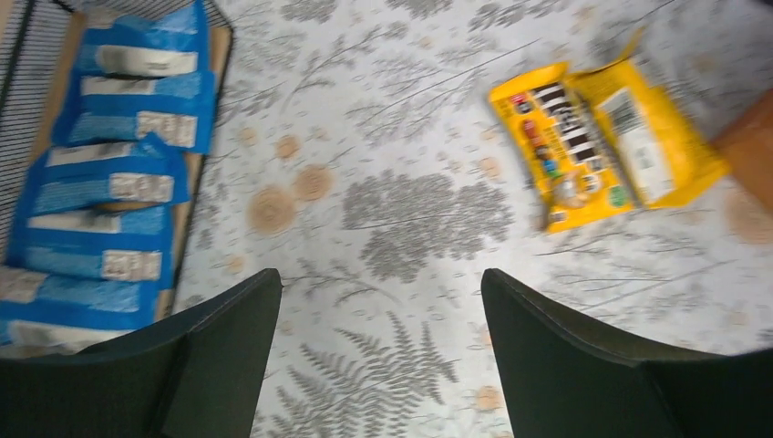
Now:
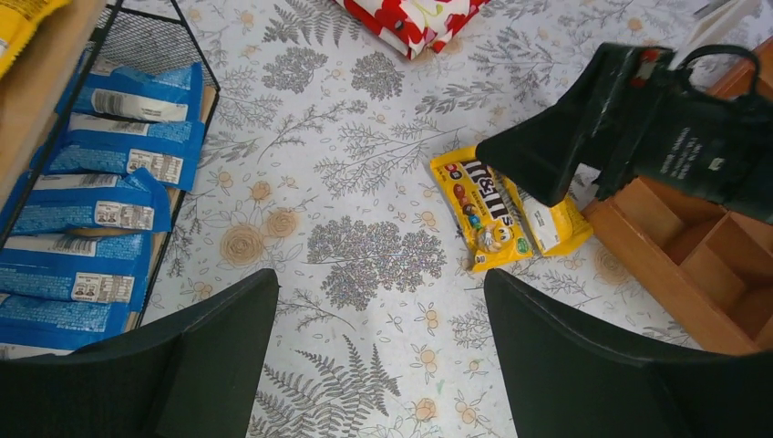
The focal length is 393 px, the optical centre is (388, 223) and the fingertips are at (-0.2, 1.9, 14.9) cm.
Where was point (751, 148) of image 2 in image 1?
out of view
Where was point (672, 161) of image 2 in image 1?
out of view
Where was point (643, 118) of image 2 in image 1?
out of view
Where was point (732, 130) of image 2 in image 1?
out of view
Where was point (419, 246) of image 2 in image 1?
[477, 202]
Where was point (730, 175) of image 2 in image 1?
out of view
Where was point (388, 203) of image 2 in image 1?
[437, 150]
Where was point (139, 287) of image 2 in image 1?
[166, 264]
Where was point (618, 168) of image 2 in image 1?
out of view
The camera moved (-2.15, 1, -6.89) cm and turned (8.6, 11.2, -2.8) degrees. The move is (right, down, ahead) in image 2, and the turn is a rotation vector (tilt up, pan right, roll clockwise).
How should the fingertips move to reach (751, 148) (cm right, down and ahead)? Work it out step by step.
Same point in image 1: out of view, so can't triangulate
Depth by eye ≈ 21.2 cm
Right of the camera ≈ 19.9 cm
Down from the camera ≈ -4.1 cm
Offset = (right, down, depth) − fingertips = (19.9, -4.1, 21.2) − (-0.2, 1.9, 14.9) = (20.1, -6.0, 6.3) cm
Between the fingers? no
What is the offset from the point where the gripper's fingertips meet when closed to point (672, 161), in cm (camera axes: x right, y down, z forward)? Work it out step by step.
Same point in image 1: out of view, so can't triangulate
Depth by eye ≈ 23.7 cm
Right of the camera ≈ 17.4 cm
Down from the camera ≈ -3.7 cm
Offset = (right, down, depth) − fingertips = (17.4, -3.7, 23.7) − (-0.2, 1.9, 14.9) = (17.6, -5.6, 8.8) cm
Between the fingers? no
